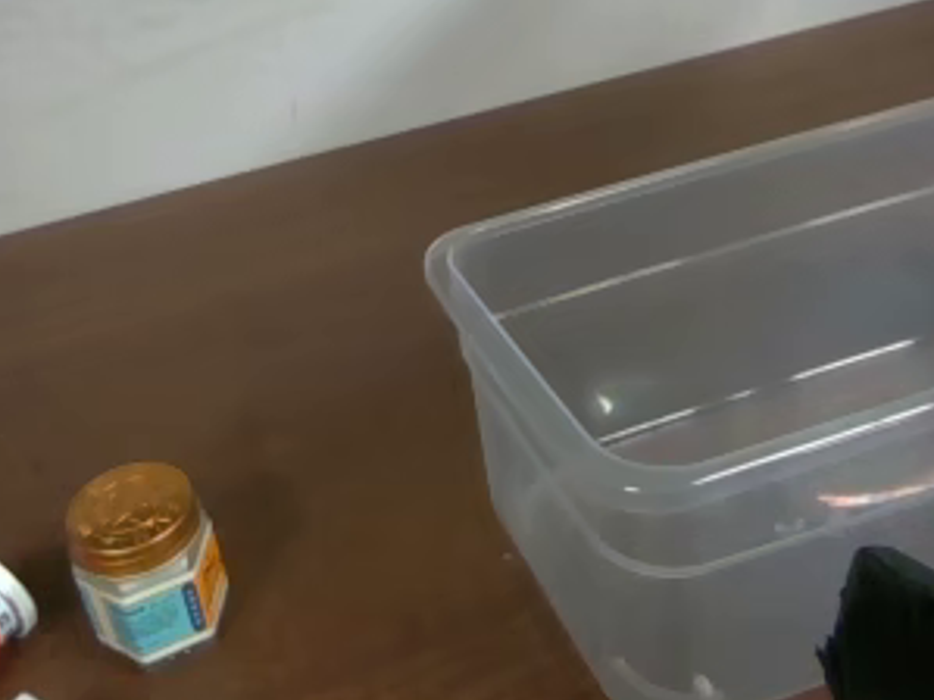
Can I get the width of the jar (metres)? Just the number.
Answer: 0.041
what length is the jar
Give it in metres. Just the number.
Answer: 0.060
